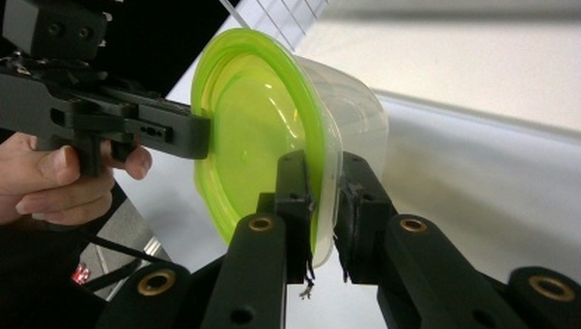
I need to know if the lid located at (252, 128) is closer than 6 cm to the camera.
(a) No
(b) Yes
(a)

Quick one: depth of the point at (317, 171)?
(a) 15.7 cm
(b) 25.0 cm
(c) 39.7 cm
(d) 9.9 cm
(d)

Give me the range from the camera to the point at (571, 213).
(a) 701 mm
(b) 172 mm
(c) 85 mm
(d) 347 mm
(b)

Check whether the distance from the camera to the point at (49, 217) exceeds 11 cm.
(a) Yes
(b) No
(a)

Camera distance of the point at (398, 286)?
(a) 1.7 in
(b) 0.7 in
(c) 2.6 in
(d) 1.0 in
(c)

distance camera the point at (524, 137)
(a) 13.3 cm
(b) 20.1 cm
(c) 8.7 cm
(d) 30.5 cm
(b)

